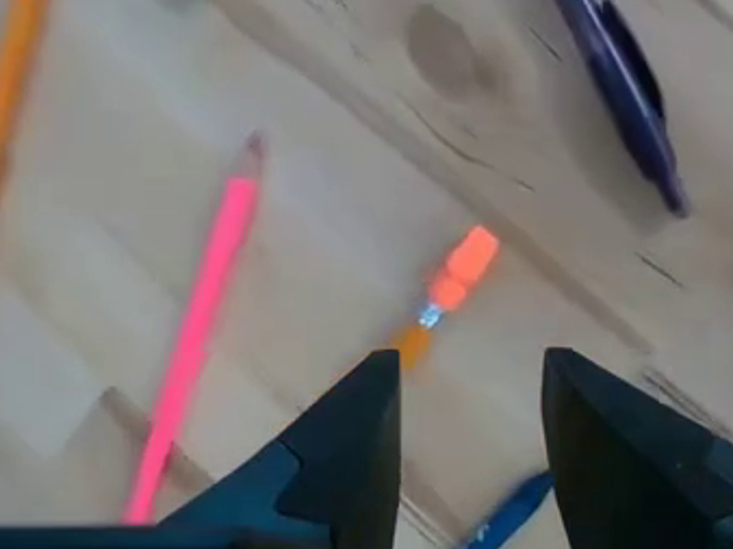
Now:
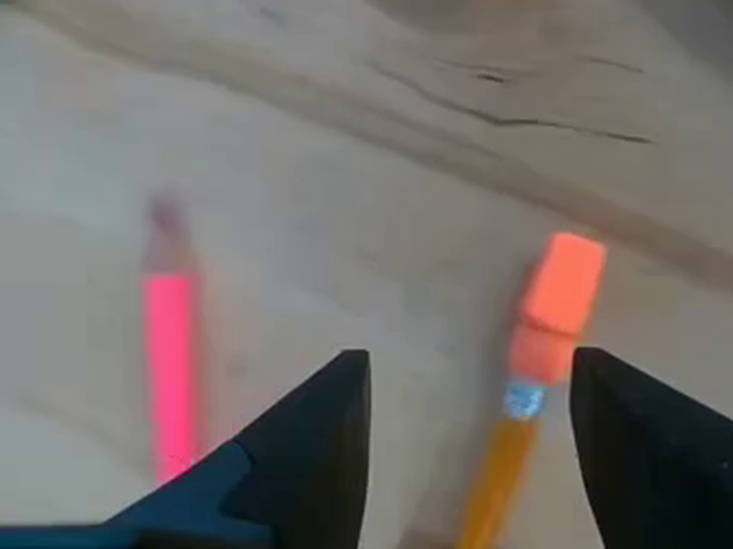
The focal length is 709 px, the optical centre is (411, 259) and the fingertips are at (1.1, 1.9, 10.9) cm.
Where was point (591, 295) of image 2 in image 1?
[485, 267]
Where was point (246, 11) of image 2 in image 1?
[345, 48]
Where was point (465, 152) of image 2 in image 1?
[439, 166]
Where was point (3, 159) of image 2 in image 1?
[167, 83]
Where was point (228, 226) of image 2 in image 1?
[290, 165]
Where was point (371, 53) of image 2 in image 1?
[407, 95]
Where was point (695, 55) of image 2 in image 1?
[574, 155]
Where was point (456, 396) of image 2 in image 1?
[388, 305]
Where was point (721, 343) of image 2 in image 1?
[546, 317]
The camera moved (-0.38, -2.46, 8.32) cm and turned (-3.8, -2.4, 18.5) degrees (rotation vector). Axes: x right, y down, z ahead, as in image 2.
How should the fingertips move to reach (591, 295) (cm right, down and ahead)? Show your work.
Same point in image 1: (485, 267)
Lens distortion: small
With the camera's turn undone = (485, 267) rotated by (3.8, 2.4, -18.5) degrees = (506, 192)
Shift in y = 192 - 295 = -103 px
Pixels from centre = 192 - 259 = -67 px
Depth = (focal length * move down - pixels from centre * move ahead) / shift = (709 * (-2.46) - (-67) * 8.32) / (-103) = (-1744.14 - (-557.44)) / (-103) = -1186.7 / (-103) = 11.5 cm
Right of the camera = (x - centre x) * depth / focal length = (591 - 411) * 11.5 / 709 = 2.9 cm
Down from the camera = (y - centre y) * depth / focal length = (295 - 259) * 11.5 / 709 = 0.6 cm
Offset = (right, down, depth) - fingertips = (2.9, 0.6, 11.5) - (1.1, 1.9, 10.9) = (1.8, -1.3, 0.6) cm
Would the fingertips close on that exact spot? maybe
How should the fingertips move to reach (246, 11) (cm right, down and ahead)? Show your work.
Same point in image 1: (345, 48)
Lens distortion: small
With the camera's turn undone = (345, 48) rotated by (3.8, 2.4, -18.5) degrees = (301, 26)
Shift in x = 301 - 246 = 55 px
Pixels from centre = 301 - 411 = -110 px
Depth = (focal length * move right - pixels from centre * move ahead) / shift = (709 * (-0.38) - (-110) * 8.32) / 55 = (-269.42 - (-915.2)) / 55 = 645.78 / 55 = 11.7 cm
Right of the camera = (x - centre x) * depth / focal length = (246 - 411) * 11.7 / 709 = -2.7 cm
Down from the camera = (y - centre y) * depth / focal length = (11 - 259) * 11.7 / 709 = -4.1 cm
Offset = (right, down, depth) - fingertips = (-2.7, -4.1, 11.7) - (1.1, 1.9, 10.9) = (-3.8, -6.0, 0.8) cm
Would the fingertips close on that exact spot? no
